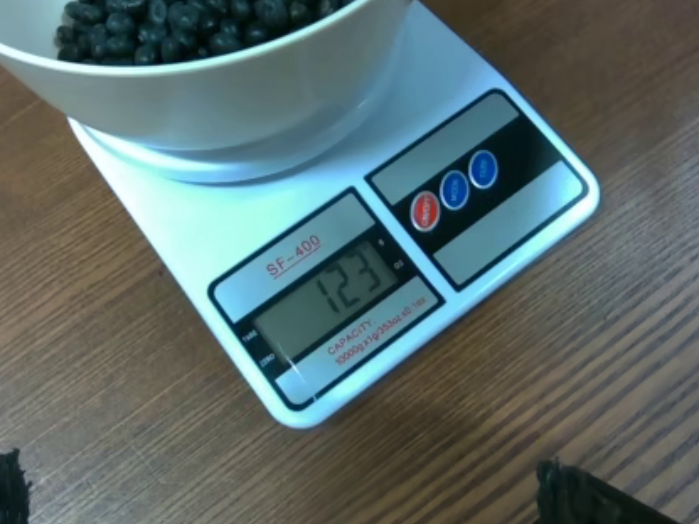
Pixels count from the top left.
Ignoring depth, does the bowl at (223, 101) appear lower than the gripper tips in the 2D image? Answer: no
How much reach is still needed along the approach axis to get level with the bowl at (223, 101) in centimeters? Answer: 8 cm
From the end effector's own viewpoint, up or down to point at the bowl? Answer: up
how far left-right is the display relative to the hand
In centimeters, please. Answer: right by 2 cm
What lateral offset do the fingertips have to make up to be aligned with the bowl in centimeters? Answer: left by 2 cm
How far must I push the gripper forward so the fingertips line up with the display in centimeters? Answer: 11 cm
